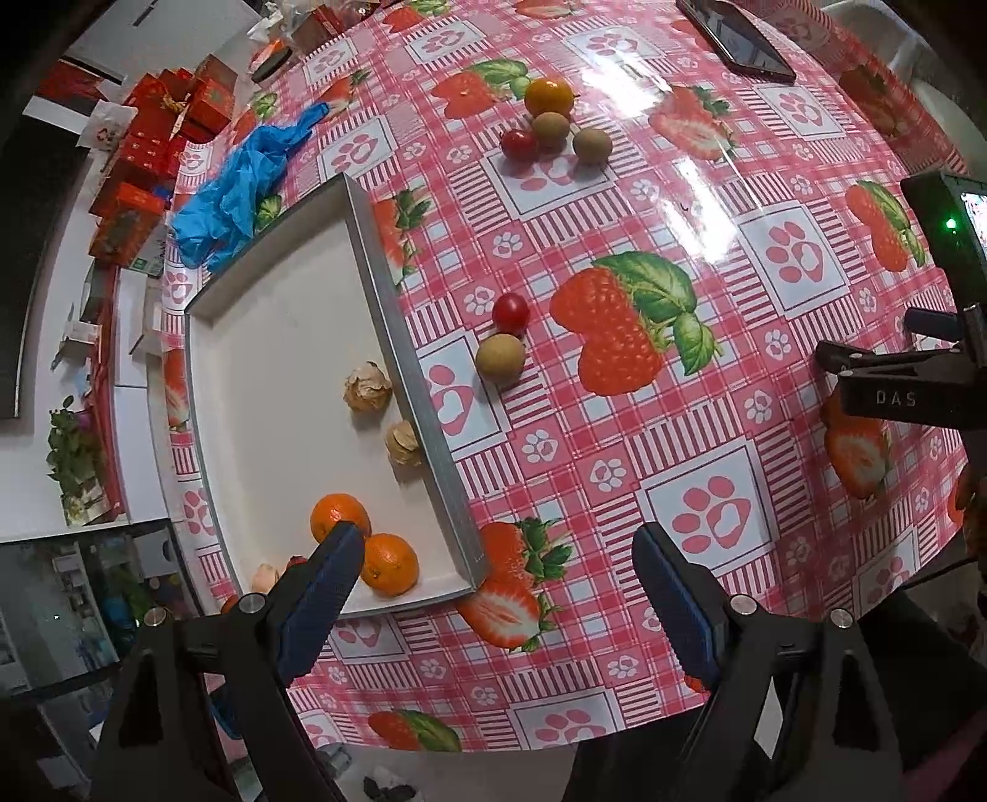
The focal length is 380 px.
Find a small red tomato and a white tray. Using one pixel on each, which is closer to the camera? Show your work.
Small red tomato: at (512, 313), depth ≈ 20.3 cm
White tray: at (303, 307), depth ≈ 25.5 cm
Depths: 20.3 < 25.5
Closer to the camera: small red tomato
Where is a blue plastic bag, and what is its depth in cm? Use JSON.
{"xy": [214, 224], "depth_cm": 27.5}
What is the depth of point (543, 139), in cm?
20.1
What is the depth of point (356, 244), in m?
0.245
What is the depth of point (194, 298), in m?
0.253
